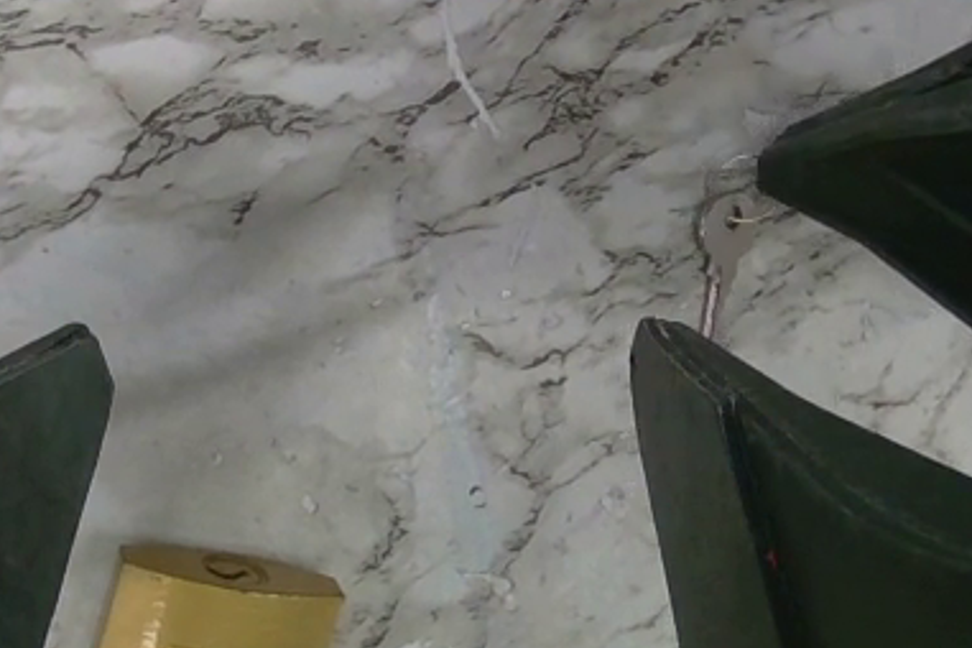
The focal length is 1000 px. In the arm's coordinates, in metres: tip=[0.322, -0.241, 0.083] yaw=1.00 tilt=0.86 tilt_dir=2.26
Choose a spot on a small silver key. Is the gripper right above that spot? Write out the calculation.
Small silver key: at (725, 225)
Going straight down, the gripper lands at: (272, 288)
Offset right in the image ≈ 0.115 m
Offset up in the image ≈ 0.010 m
Image right, in the arm's axes = (cos(yaw), sin(yaw)) = (cos(1.00), sin(1.00)) = (0.540, 0.841)
Image up, in the arm's axes = (-sin(yaw), cos(yaw)) = (-0.841, 0.540)
Move = offset right × image right + offset up × image up = 0.115 × (0.540, 0.841) + 0.010 × (-0.841, 0.540) = (0.054, 0.102) m
Goal = tip + move = (0.322, -0.241) + (0.054, 0.102) = (0.376, -0.139) m
Distance to move = √(0.054² + 0.102²) = 0.115 m
Lined up (within 0.02 m)? 0.115 ≥ 0.02, so no
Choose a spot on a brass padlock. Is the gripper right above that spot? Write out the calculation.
Brass padlock: at (215, 639)
Going straight down, the gripper lands at: (272, 288)
Offset right in the image ≈ -0.016 m
Offset up in the image ≈ -0.068 m
Image right, in the arm's axes = (cos(yaw), sin(yaw)) = (cos(1.00), sin(1.00)) = (0.540, 0.841)
Image up, in the arm's axes = (-sin(yaw), cos(yaw)) = (-0.841, 0.540)
Move = offset right × image right + offset up × image up = -0.016 × (0.540, 0.841) + (-0.068) × (-0.841, 0.540) = (0.049, -0.050) m
Goal = tip + move = (0.322, -0.241) + (0.049, -0.050) = (0.371, -0.291) m
Distance to move = √(0.049² + (-0.050)²) = 0.070 m
Lined up (within 0.02 m)? 0.070 ≥ 0.02, so no
